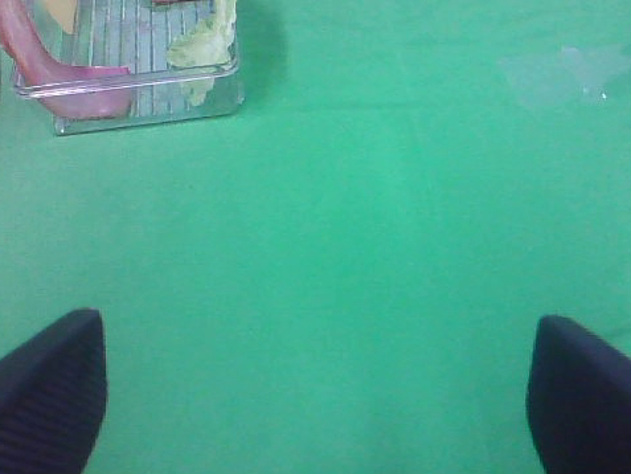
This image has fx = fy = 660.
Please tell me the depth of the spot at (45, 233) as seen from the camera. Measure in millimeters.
384 millimeters
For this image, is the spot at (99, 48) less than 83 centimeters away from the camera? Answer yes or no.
Yes
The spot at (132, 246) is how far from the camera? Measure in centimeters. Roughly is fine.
38 centimeters
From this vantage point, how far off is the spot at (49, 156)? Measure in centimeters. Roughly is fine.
41 centimeters
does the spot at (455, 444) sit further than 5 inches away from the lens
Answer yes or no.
Yes
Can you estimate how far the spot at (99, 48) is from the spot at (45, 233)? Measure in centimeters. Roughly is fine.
15 centimeters
